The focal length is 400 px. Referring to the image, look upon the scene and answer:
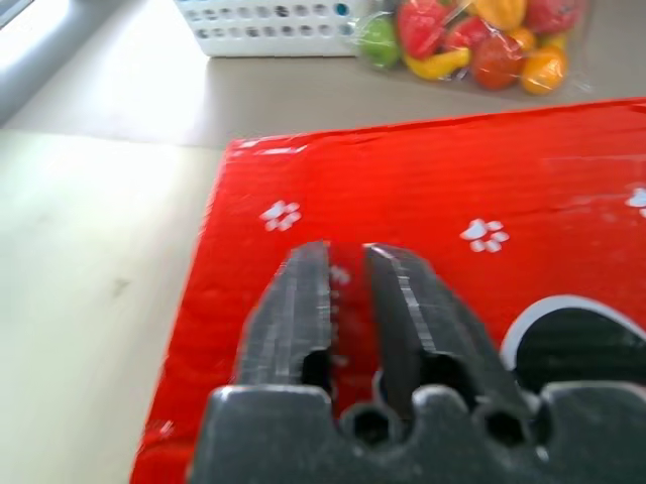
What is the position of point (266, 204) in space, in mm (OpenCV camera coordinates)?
(-16, -12, 126)

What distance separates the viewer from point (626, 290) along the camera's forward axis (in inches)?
3.74

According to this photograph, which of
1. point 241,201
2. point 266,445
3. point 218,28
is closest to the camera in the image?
point 266,445

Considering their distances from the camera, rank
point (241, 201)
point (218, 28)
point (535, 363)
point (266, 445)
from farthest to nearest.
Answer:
1. point (218, 28)
2. point (241, 201)
3. point (535, 363)
4. point (266, 445)

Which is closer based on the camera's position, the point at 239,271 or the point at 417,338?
the point at 417,338

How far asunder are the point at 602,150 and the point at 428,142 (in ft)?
0.162

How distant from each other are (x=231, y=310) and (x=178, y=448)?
0.035 metres

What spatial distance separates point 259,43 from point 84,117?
0.503ft

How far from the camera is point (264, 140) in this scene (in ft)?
0.489

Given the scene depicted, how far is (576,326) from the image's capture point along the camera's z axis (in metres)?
0.091

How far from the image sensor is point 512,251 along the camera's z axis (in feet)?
0.343

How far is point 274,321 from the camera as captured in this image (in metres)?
0.069

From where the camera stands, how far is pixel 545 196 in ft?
0.366

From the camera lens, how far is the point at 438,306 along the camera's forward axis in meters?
0.071

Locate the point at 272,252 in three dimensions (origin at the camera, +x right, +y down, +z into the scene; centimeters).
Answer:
(-1.3, 0.3, 11.5)

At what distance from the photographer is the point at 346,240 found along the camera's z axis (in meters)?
0.113

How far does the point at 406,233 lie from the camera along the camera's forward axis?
111mm

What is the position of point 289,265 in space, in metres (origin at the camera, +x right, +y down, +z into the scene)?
(-0.006, 0.005, 0.087)

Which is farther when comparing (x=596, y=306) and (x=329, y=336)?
(x=596, y=306)

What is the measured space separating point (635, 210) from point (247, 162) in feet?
0.384

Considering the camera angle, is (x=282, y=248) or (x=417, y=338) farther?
(x=282, y=248)

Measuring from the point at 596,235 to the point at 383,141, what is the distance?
6.8 centimetres

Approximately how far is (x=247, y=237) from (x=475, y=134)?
0.264ft
